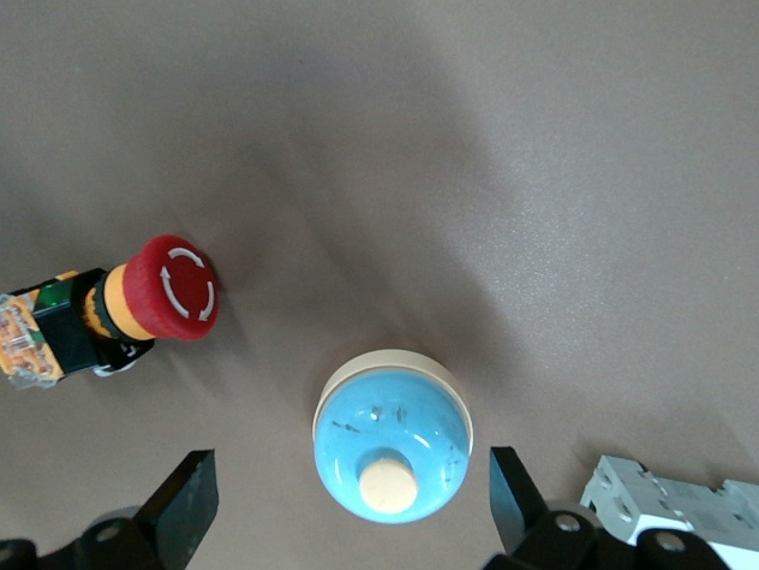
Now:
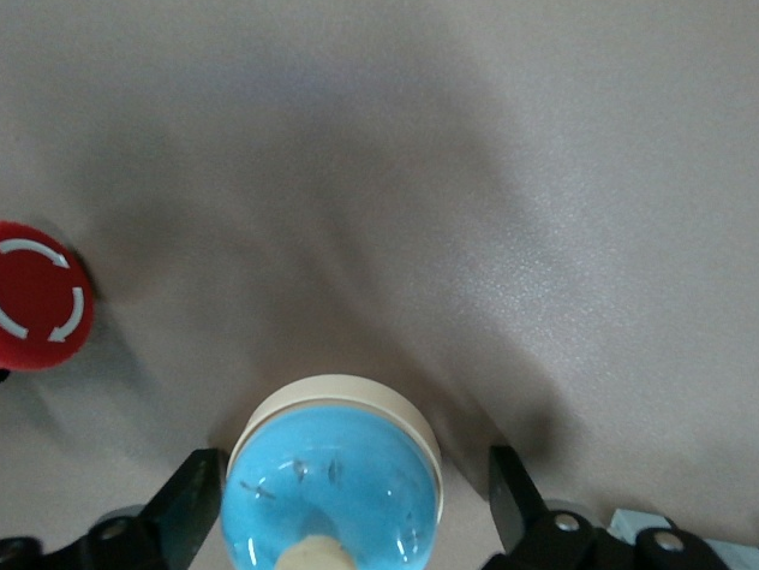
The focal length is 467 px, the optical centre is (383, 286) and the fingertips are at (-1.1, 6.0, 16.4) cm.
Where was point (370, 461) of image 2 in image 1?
[424, 409]
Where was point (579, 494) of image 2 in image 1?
[574, 444]
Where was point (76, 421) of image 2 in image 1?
[204, 381]
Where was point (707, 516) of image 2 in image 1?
[671, 462]
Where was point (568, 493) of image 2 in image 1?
[566, 443]
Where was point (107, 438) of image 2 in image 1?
[225, 393]
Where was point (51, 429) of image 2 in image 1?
[185, 387]
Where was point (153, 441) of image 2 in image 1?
[260, 396]
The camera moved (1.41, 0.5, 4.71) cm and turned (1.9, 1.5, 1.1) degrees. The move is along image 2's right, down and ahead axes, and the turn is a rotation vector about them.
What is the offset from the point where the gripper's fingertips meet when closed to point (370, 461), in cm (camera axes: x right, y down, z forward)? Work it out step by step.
Same point in image 1: (424, 409)
Lens distortion: small
Without the rotation = (424, 409) rotated by (-1.9, -1.5, -1.1) degrees = (415, 425)
Parallax in x = 415 - 370 = 45 px
Pixels from centre = 415 - 383 = 32 px
Depth = (focal length * move right - pixels from centre * move ahead) / parallax = (467 * 1.41 - 32 * 4.71) / 45 = (658.47 - 150.72) / 45 = 507.75 / 45 = 11.3 cm
Right of the camera = (x - centre x) * depth / focal length = (370 - 383) * 11.3 / 467 = -0.3 cm
Down from the camera = (y - centre y) * depth / focal length = (461 - 286) * 11.3 / 467 = 4.2 cm
Offset = (right, down, depth) - fingertips = (-0.3, 4.2, 11.3) - (-1.1, 6.0, 16.4) = (0.8, -1.8, -5.1) cm
Between the fingers? no
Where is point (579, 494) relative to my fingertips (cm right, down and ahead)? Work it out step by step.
Same point in image 1: (574, 444)
Lens distortion: small
Without the rotation = (574, 444) rotated by (-1.9, -1.5, -1.1) degrees = (565, 456)
Parallax in y = 456 - 494 = -38 px
Pixels from centre = 456 - 286 = 170 px
Depth = (focal length * move down - pixels from centre * move ahead) / parallax = (467 * 0.5 - 170 * 4.71) / (-38) = (233.5 - 800.7) / (-38) = -567.2 / (-38) = 14.9 cm
Right of the camera = (x - centre x) * depth / focal length = (579 - 383) * 14.9 / 467 = 6.3 cm
Down from the camera = (y - centre y) * depth / focal length = (494 - 286) * 14.9 / 467 = 6.6 cm
Offset = (right, down, depth) - fingertips = (6.3, 6.6, 14.9) - (-1.1, 6.0, 16.4) = (7.4, 0.6, -1.5) cm
Between the fingers? no
